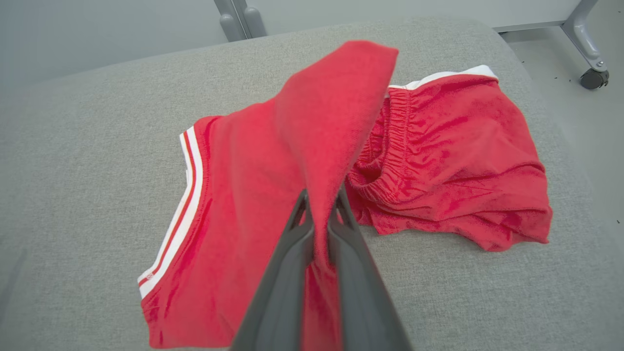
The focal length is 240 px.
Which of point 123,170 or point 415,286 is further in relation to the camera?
point 123,170

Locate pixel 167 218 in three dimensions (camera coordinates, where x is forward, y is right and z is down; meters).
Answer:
(0.233, -0.140, 0.043)

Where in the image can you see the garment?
(322, 146)

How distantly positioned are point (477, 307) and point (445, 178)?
114 millimetres

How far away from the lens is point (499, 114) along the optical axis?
0.22 metres

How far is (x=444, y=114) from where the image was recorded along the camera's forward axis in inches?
8.69

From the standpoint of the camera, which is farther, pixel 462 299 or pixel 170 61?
pixel 170 61

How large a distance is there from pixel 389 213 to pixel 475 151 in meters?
0.08

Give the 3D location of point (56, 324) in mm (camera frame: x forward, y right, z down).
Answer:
(211, -241, 142)

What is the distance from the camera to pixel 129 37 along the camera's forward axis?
1.927 feet

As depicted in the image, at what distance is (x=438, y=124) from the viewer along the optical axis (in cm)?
21.5

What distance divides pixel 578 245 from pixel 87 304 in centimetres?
44.6

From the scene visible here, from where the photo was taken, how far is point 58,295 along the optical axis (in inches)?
8.58

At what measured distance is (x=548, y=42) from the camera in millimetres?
773

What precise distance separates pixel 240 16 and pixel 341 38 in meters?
0.38

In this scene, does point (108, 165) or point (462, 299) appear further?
point (108, 165)

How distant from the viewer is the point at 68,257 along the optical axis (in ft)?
0.75

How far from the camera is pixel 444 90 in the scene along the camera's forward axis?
226mm
